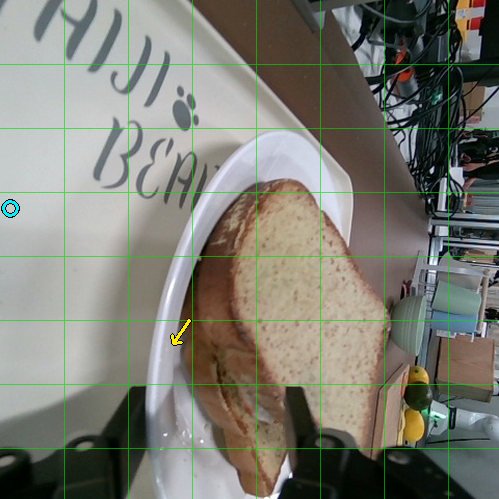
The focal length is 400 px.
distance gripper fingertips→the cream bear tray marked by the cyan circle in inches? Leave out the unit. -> 4.2
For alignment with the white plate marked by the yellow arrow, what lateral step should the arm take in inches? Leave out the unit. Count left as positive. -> +0.6
